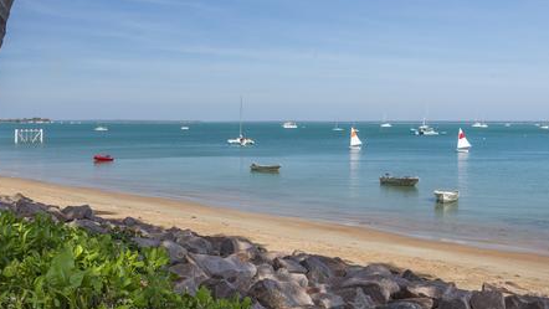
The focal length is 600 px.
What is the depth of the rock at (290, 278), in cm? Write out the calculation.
Endpoints: (276, 271), (308, 283)
True span ≈ 36.2 cm
Apparent span = √((308 − 276)² + (283 − 271)²) = 34 px
Distance from the camera = focal length × true span / apparent span = 600 × 36.2 / 34 = 638.8 cm
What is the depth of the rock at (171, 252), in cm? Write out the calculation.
Endpoints: (160, 248), (185, 248)
True span ≈ 27.3 cm
Apparent span = 185 − 160 = 25 px
Distance from the camera = focal length × true span / apparent span = 600 × 27.3 / 25 = 655.2 cm
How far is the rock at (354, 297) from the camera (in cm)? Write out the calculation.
Endpoints: (338, 292), (375, 303)
True span ≈ 37.1 cm
Apparent span = √((375 − 338)² + (303 − 292)²) = 39 px
Distance from the camera = focal length × true span / apparent span = 600 × 37.1 / 39 = 570.8 cm
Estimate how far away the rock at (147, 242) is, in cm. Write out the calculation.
Endpoints: (131, 240), (161, 242)
True span ≈ 32.7 cm
Apparent span = √((161 − 131)² + (242 − 240)²) = 30 px
Distance from the camera = focal length × true span / apparent span = 600 × 32.7 / 30 = 654.0 cm
